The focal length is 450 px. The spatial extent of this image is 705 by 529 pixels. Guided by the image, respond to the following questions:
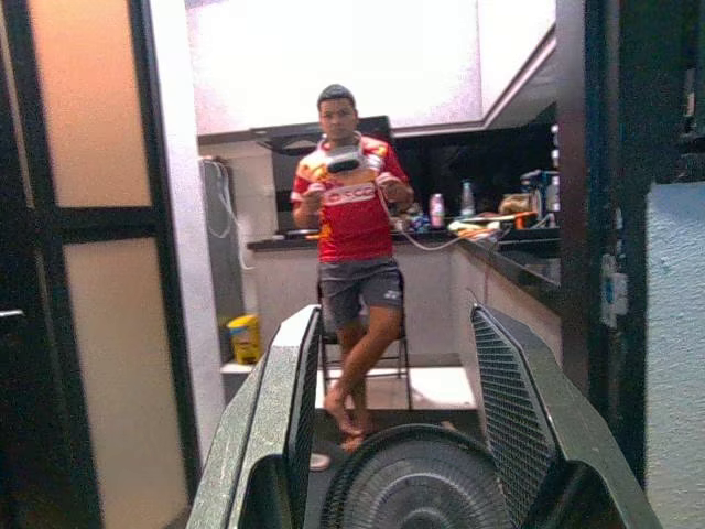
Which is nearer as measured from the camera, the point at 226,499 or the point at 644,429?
the point at 226,499

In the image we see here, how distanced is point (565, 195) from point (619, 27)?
17.3cm

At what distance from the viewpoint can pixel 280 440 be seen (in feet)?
0.228

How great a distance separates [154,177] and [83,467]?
71.5 cm

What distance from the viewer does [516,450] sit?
0.082m

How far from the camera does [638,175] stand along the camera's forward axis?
0.388 meters

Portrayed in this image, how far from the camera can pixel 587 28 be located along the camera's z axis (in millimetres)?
413

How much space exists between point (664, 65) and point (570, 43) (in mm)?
112

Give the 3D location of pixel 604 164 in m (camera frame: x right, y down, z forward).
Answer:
(0.233, -0.088, 0.413)

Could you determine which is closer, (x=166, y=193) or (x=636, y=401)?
(x=636, y=401)

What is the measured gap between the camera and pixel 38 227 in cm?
88.1

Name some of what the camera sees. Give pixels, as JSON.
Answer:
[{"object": "person", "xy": [353, 225]}]

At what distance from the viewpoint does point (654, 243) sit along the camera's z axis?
1.298 feet

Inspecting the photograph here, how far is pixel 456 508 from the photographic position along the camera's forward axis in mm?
673

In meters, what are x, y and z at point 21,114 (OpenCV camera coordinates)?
(-0.640, -0.280, 0.862)

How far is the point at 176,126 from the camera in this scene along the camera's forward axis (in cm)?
137.6

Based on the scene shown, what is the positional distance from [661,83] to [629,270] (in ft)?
0.531

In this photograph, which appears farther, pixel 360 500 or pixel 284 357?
pixel 360 500
